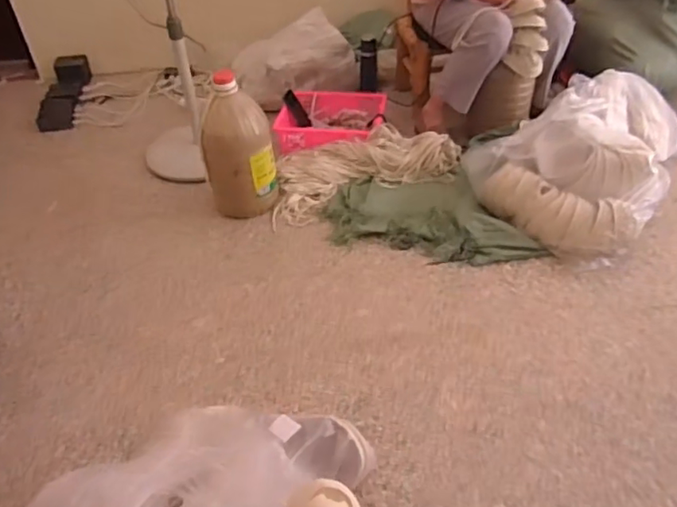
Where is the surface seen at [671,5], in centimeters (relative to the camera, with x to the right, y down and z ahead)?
(111.6, -82.7, 200.0)

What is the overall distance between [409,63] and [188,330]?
4.388ft

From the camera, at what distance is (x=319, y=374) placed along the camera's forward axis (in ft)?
4.10

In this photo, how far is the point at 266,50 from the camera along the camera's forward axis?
2191 millimetres

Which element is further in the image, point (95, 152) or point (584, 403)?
point (95, 152)

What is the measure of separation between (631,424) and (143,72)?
2134mm

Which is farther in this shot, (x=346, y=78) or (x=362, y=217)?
(x=346, y=78)

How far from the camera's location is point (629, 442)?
1.10 metres

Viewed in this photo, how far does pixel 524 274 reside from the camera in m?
1.47

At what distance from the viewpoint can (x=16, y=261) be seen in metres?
1.56

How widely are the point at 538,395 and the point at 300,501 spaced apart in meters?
0.74

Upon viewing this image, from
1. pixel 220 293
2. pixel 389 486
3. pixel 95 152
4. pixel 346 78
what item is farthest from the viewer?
pixel 346 78

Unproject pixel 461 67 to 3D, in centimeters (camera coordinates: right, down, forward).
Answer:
(37.3, -56.2, 178.6)

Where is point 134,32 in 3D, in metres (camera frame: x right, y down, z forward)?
(-0.809, -0.865, 2.305)

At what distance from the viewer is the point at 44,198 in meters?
1.79

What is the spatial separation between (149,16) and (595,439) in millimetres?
2140

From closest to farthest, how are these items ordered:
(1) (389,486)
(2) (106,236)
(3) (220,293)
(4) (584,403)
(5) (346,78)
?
1. (1) (389,486)
2. (4) (584,403)
3. (3) (220,293)
4. (2) (106,236)
5. (5) (346,78)

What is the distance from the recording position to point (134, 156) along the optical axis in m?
1.93

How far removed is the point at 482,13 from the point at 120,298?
1264 millimetres

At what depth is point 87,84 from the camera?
7.684 feet

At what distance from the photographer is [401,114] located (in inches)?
89.15

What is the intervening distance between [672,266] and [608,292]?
212mm

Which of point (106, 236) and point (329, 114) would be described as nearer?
point (106, 236)
